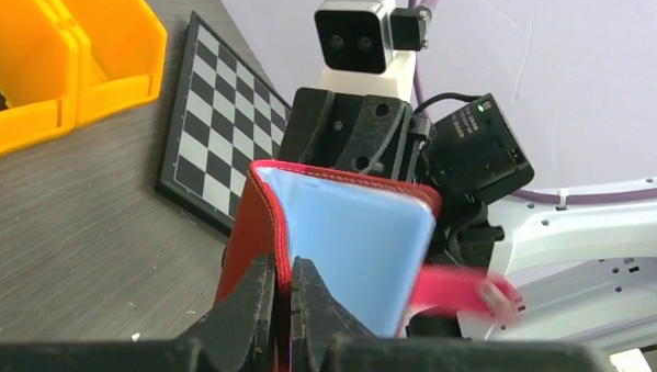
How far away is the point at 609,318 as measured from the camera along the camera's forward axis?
0.459m

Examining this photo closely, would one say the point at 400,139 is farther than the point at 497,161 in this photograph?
No

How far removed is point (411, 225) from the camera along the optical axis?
0.162m

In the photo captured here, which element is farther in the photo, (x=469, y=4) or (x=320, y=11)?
(x=469, y=4)

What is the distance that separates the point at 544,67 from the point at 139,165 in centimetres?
59.1

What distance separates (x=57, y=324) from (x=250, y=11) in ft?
2.071

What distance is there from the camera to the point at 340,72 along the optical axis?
0.296m

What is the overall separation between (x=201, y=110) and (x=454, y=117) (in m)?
0.305

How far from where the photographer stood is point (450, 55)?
0.747 metres

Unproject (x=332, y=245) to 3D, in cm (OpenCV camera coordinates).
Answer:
(0.1, 2.0, 16.1)

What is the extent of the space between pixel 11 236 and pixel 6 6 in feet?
0.523

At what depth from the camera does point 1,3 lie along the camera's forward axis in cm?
31.2

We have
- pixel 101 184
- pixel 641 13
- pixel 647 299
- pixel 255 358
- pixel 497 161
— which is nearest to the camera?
pixel 255 358

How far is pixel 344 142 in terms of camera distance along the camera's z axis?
273 millimetres

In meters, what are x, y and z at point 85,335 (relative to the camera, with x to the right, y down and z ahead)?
(-0.167, 0.102, 0.307)

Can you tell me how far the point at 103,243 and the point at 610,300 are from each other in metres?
0.450

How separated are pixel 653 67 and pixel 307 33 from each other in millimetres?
497

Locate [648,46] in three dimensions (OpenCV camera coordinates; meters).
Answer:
(0.435, -0.189, 0.689)

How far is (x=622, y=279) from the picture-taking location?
0.451 metres

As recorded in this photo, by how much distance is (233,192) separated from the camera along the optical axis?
1.658ft

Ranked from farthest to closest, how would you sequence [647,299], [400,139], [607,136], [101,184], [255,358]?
[607,136], [647,299], [101,184], [400,139], [255,358]

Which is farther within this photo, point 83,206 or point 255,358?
point 83,206

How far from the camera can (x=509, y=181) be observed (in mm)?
337
